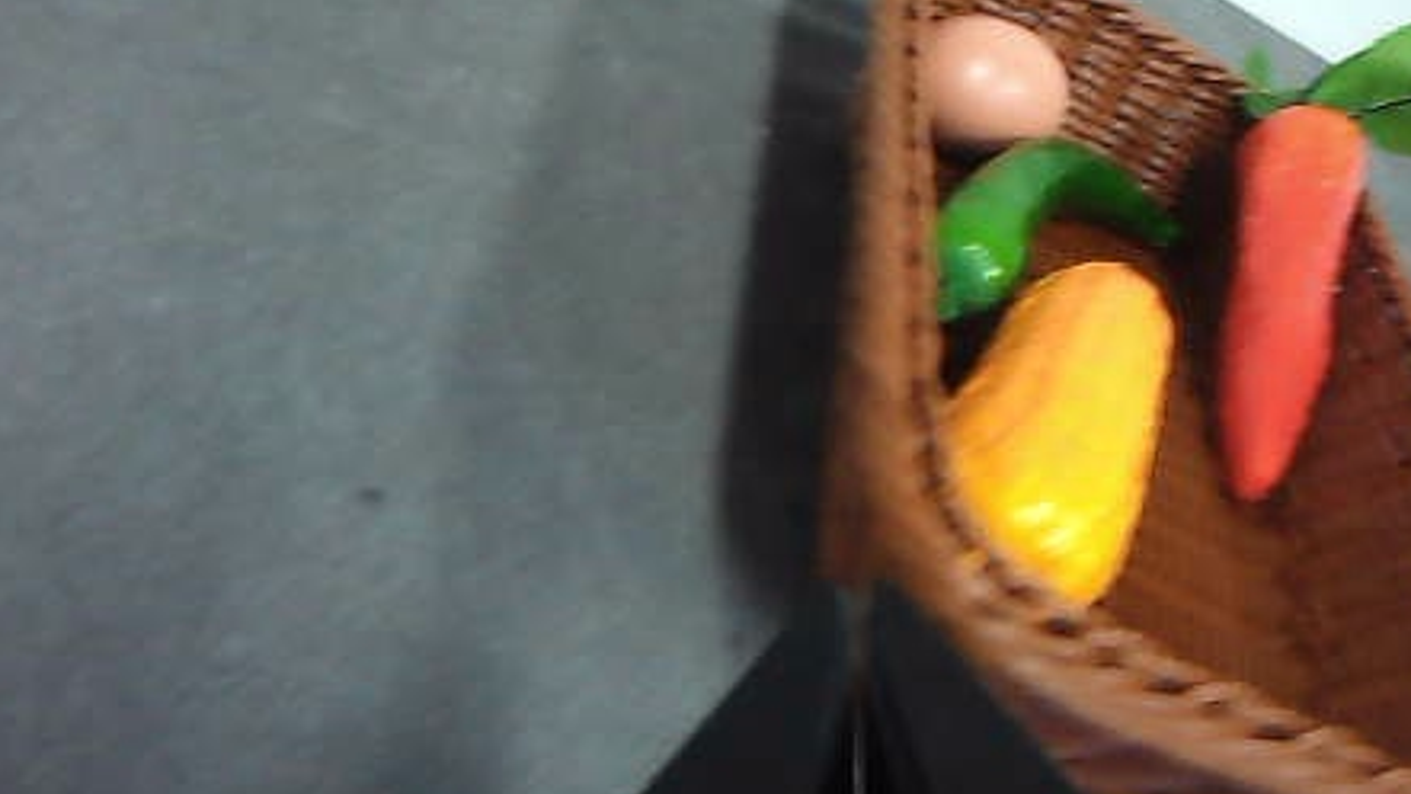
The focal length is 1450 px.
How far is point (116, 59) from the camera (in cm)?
29.7
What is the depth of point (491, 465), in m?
0.278
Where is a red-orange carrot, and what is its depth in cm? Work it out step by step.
Location: (1284, 286)
Edge pixels: (1226, 297), (1334, 307)
Apparent size = √((1334 − 1226)² + (307 − 297)²) = 108 px
True size ≈ 3.2 cm
Depth = focal length × true size / apparent size = 1450 × 3.2 / 108 = 43.0 cm
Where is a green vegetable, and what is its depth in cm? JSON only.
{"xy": [1015, 212], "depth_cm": 38.3}
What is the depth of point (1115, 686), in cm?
23.3
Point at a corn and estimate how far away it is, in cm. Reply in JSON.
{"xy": [1070, 427], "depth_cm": 29.4}
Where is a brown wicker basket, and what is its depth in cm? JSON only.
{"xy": [1271, 792], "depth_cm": 24.7}
